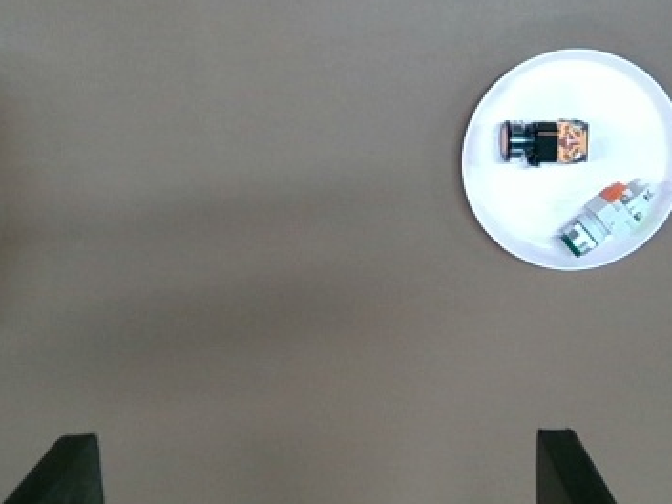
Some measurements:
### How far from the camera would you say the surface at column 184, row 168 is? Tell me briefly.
Around 0.641 metres.

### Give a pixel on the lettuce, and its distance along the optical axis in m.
I can't spot any lettuce.

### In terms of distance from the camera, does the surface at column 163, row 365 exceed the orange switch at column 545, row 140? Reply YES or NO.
YES

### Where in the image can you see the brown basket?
No brown basket in view, so I can't say.

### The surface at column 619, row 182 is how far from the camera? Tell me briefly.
Somewhere near 0.616 metres.

